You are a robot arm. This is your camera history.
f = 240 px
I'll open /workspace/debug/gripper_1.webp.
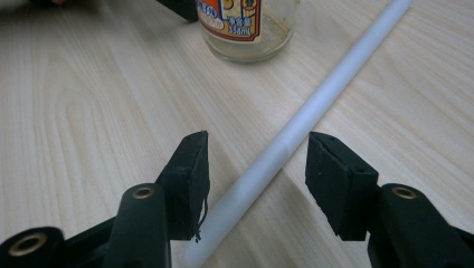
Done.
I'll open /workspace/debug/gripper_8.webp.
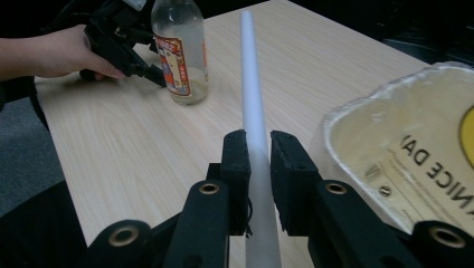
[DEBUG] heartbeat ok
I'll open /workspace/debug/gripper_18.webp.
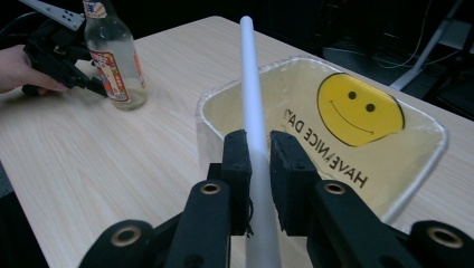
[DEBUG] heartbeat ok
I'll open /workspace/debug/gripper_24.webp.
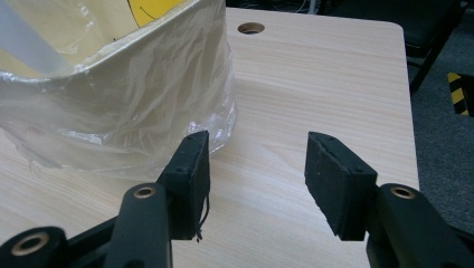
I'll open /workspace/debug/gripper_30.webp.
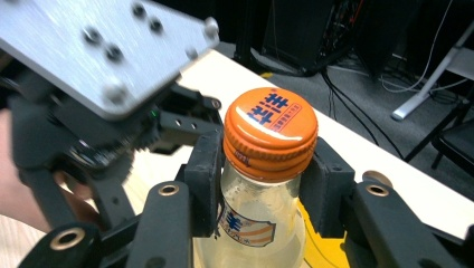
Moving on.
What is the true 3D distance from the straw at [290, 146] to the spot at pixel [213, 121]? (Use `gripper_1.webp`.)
45 millimetres
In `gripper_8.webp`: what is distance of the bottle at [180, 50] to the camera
299 millimetres
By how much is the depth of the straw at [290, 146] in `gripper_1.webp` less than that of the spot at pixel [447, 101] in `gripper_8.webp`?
72 millimetres
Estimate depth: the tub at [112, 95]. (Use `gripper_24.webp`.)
119 millimetres
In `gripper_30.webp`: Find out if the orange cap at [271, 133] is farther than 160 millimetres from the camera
no
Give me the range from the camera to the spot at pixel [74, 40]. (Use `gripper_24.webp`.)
230 millimetres
